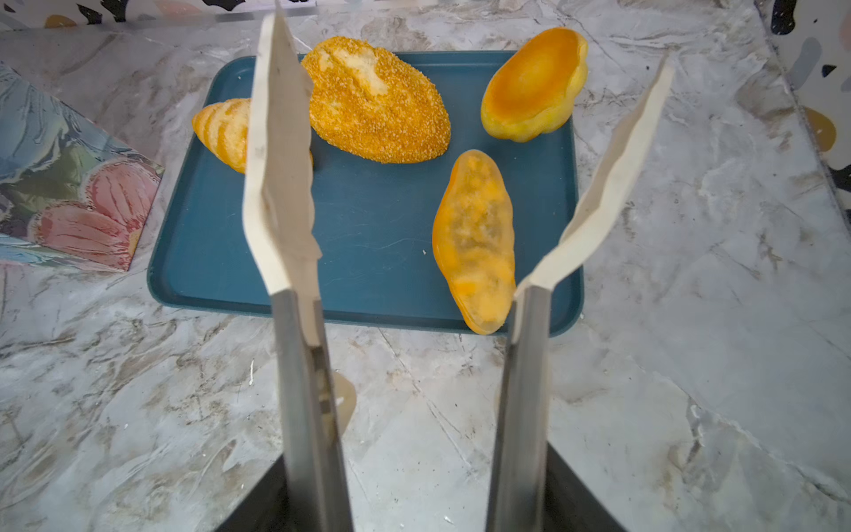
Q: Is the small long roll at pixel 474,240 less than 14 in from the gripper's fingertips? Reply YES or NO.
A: YES
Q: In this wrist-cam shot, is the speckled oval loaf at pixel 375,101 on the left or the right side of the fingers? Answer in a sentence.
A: The side of the gripper that the speckled oval loaf at pixel 375,101 is on is the left.
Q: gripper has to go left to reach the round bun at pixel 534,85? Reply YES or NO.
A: NO
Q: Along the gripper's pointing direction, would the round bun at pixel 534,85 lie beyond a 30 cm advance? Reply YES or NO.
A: NO
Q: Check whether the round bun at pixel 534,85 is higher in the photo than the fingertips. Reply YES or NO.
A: YES.
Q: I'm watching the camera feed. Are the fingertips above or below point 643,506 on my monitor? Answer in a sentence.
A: In the image, the fingertips are above point 643,506.
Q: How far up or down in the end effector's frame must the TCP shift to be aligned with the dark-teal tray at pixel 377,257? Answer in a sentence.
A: In the gripper's frame, the vertical correction needed to align with the dark-teal tray at pixel 377,257 is 26 mm down.
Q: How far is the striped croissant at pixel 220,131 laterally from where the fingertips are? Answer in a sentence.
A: Lining my fingers up with the striped croissant at pixel 220,131 takes a sideways move of 169 mm left.
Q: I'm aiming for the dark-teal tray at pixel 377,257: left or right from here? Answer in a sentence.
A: The dark-teal tray at pixel 377,257 is positioned to the gripper's left.
